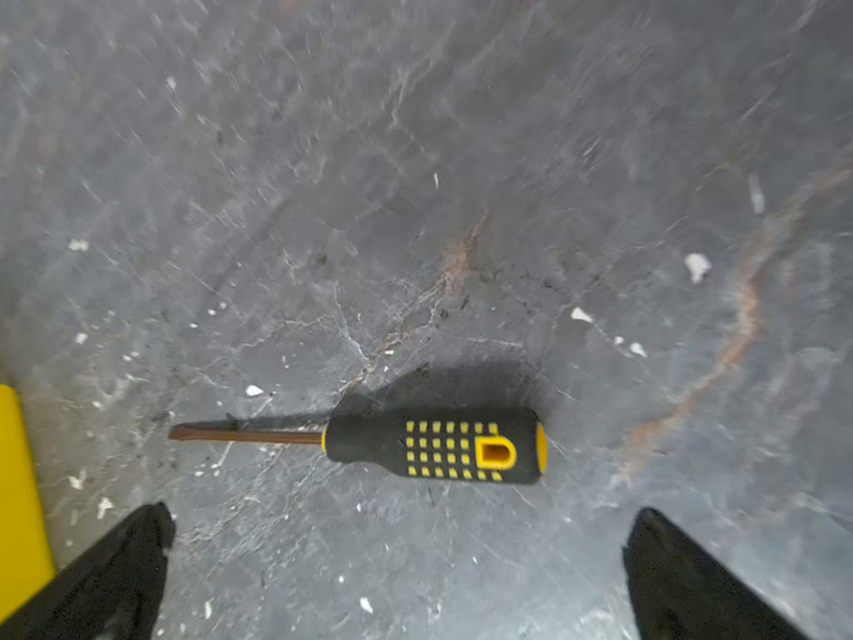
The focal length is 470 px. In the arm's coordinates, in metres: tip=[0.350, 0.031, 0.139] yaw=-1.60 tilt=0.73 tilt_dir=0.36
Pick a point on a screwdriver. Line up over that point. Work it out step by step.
Screwdriver: pixel (490, 446)
Going straight down, the gripper lands at: (473, 445)
Gap right in the picture ≈ 0.006 m
Gap up in the picture ≈ -0.001 m
Picture right, in the arm's axes = (cos(yaw), sin(yaw)) = (cos(-1.60), sin(-1.60)) = (-0.029, -1.000)
Picture up, in the arm's axes = (-sin(yaw), cos(yaw)) = (1.000, -0.029)
Move = gap right × picture right + gap up × picture up = 0.006 × (-0.029, -1.000) + (-0.001) × (1.000, -0.029) = (-0.001, -0.006) m
New position = tip + move = (0.350, 0.031) + (-0.001, -0.006) = (0.349, 0.025) m
Distance to move = √((-0.001)² + (-0.006)²) = 0.006 m
Lined up before moving (within 0.02 m)? 0.006 < 0.02, so yes
